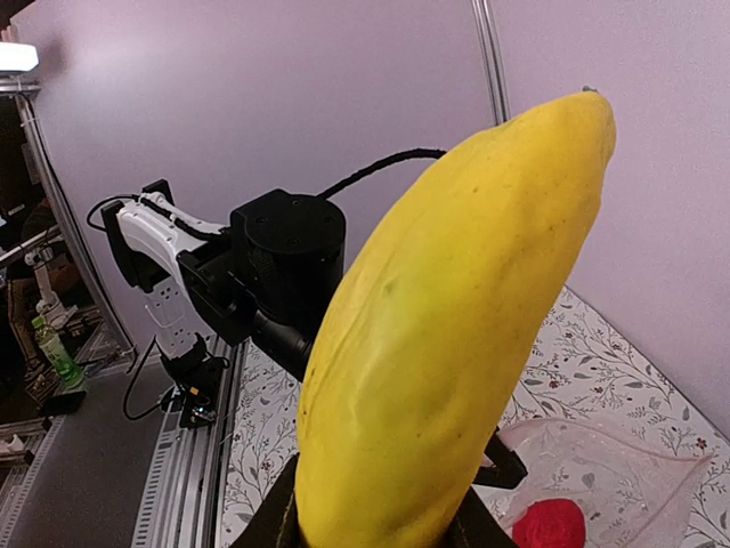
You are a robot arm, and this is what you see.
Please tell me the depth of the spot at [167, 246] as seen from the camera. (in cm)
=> 31.8 centimetres
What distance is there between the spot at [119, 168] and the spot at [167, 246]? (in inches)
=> 21.9 inches
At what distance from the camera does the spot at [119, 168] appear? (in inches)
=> 27.5 inches
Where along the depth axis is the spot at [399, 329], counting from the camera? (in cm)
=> 6.2 centimetres
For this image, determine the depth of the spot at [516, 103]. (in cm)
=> 74.4 centimetres
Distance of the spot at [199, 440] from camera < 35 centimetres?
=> nope
